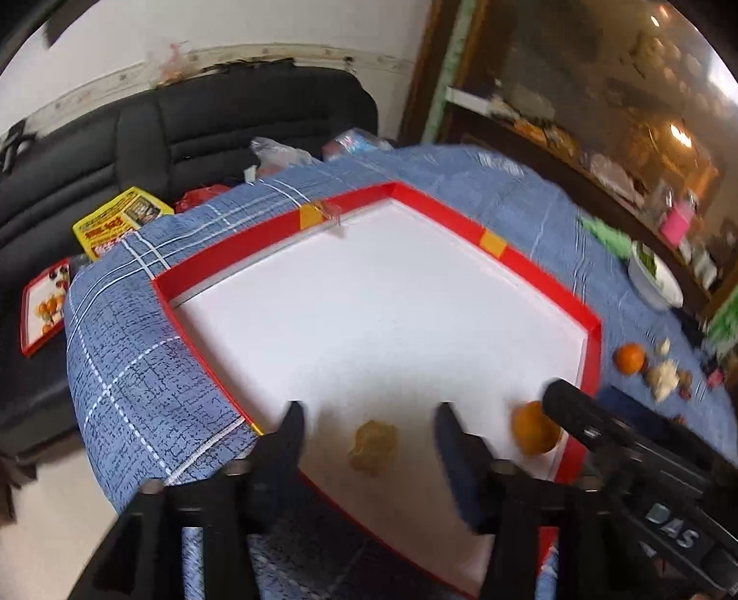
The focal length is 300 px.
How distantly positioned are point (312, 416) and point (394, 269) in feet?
0.445

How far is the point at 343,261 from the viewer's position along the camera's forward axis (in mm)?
230

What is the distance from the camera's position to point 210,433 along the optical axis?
0.118 meters

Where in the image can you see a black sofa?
(120, 149)

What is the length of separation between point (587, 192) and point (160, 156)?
132.6 centimetres

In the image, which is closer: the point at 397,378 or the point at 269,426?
the point at 269,426

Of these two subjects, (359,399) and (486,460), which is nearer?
(486,460)

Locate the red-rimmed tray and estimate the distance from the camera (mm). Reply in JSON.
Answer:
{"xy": [545, 280], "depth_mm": 254}

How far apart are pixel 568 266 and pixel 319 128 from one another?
41.81 inches

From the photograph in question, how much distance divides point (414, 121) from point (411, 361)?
1437 mm

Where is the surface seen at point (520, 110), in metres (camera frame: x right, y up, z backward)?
(0.629, 0.822, -0.956)

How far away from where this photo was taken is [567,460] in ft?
0.441

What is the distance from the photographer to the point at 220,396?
0.441ft

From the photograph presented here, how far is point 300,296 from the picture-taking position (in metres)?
0.195

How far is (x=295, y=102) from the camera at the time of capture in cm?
93.3

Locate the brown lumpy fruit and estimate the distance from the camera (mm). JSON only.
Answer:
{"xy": [373, 445], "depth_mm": 122}

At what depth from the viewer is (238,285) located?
191 millimetres

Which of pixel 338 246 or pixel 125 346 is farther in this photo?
pixel 338 246

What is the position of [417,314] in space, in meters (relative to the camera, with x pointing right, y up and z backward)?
(0.034, -0.010, -0.206)

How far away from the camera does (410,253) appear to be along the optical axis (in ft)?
0.844

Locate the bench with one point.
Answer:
[31, 401]
